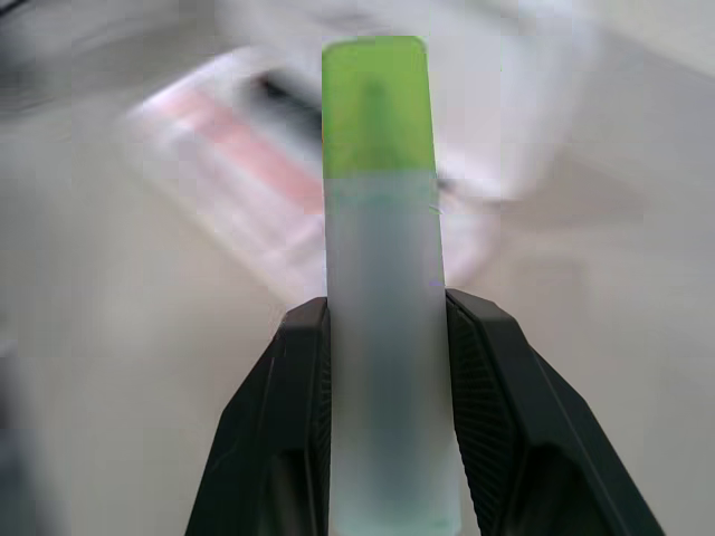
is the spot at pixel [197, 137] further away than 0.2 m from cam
Yes
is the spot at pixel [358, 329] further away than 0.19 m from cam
No
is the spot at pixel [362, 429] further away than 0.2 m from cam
No
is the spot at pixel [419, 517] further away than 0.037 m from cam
Yes
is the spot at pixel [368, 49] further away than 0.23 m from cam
No
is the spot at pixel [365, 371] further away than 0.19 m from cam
No
